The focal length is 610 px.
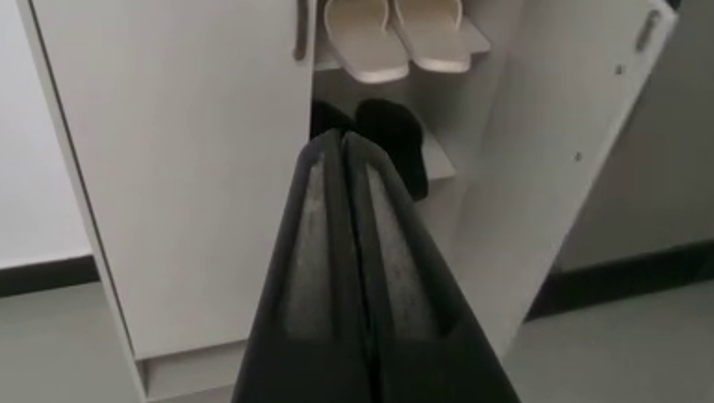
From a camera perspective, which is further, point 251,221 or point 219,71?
point 251,221

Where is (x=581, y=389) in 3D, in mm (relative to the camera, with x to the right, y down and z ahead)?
(327, 275, 945)

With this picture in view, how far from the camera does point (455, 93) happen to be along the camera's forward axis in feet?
2.426

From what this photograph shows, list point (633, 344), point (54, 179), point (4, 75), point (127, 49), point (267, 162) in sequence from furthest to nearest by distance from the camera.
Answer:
point (633, 344)
point (54, 179)
point (4, 75)
point (267, 162)
point (127, 49)

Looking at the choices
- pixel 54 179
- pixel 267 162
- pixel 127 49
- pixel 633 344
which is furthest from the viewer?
pixel 633 344

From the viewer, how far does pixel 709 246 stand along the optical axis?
41.80 inches

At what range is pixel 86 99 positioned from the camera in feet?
1.479

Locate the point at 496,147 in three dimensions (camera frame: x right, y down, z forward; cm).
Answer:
(15.1, -6.0, 69.0)

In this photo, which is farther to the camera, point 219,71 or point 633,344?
point 633,344

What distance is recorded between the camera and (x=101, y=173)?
1.658 feet

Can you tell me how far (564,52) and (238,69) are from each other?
0.933ft

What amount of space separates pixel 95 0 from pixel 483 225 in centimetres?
51.3

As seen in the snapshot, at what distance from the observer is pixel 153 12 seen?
1.390ft

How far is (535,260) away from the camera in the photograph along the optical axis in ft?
2.198

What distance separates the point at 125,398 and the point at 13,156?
364mm

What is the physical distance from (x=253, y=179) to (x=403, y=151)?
251mm

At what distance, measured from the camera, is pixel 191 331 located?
28.36 inches

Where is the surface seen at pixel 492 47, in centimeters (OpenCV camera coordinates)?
(13.8, -16.0, 64.3)

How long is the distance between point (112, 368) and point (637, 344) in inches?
31.67

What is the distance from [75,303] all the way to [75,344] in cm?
7.2

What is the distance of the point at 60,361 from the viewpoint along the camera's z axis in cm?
84.8

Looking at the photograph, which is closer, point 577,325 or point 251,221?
point 251,221

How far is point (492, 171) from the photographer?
70.4 centimetres
